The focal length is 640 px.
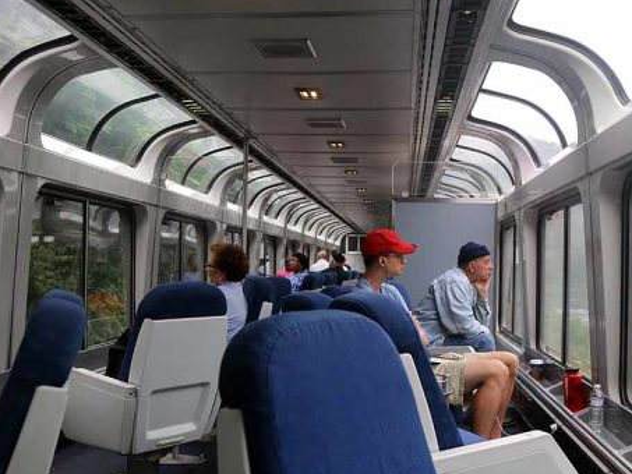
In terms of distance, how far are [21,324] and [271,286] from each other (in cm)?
226

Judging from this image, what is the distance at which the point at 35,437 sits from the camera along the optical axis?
194 cm

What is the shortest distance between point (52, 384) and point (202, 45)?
3.39 metres

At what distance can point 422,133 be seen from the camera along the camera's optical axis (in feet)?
25.6

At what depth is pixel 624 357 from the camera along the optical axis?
4.59 m

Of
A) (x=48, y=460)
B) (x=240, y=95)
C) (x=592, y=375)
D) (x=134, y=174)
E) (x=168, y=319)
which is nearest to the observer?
(x=48, y=460)

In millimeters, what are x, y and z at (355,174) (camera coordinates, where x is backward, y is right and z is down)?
(-11612, 709, -1121)

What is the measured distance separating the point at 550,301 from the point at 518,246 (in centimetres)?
77

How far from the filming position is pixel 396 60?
16.6 ft

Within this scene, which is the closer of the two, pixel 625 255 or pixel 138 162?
pixel 625 255

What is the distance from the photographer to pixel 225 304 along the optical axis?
4.33 metres

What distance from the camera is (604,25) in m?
4.45

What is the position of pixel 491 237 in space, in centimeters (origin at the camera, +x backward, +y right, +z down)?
(-779, 214, 1)

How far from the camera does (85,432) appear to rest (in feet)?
13.6

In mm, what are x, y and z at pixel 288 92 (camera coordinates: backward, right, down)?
(-6133, -264, -1374)

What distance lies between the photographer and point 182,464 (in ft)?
16.1

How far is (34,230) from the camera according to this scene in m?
5.77

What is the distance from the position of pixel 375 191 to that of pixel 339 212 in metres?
5.59

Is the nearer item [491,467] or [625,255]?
[491,467]

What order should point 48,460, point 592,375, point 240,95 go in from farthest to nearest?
point 240,95, point 592,375, point 48,460

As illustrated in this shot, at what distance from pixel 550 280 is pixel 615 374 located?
10.00ft

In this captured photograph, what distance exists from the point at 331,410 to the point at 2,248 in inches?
178

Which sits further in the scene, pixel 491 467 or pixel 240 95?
pixel 240 95
